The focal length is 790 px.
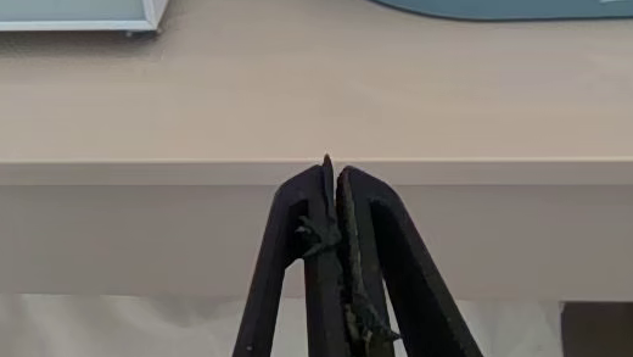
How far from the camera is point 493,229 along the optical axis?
1.264ft

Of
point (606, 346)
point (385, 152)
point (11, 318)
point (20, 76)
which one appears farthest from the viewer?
point (606, 346)

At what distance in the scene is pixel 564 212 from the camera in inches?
14.89

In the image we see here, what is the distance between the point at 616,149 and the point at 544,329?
30.8 centimetres

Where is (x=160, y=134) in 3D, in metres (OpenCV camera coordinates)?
(-0.076, -0.021, 0.377)

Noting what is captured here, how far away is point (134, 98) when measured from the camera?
1.316 ft

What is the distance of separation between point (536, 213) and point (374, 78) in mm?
105

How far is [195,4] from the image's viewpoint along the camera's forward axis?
474 mm

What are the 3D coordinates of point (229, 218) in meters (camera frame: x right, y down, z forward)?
(-0.044, 0.020, 0.384)

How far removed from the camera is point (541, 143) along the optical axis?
0.37 meters

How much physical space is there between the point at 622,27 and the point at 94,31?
0.29m

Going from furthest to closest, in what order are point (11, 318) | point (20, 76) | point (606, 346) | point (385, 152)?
point (606, 346)
point (11, 318)
point (20, 76)
point (385, 152)

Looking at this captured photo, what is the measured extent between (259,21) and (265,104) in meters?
0.08

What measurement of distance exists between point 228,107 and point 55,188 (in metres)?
0.09

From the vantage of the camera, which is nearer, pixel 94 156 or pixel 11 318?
pixel 94 156

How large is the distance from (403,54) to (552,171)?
0.359 feet

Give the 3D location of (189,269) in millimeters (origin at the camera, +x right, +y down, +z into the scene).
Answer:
(-68, 48, 411)

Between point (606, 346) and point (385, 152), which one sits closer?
point (385, 152)

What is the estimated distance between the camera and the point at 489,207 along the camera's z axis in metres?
0.38

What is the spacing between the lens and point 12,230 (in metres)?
0.39

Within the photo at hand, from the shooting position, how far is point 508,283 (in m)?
0.41

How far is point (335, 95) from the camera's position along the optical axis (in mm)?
399

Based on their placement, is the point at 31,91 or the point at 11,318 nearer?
the point at 31,91
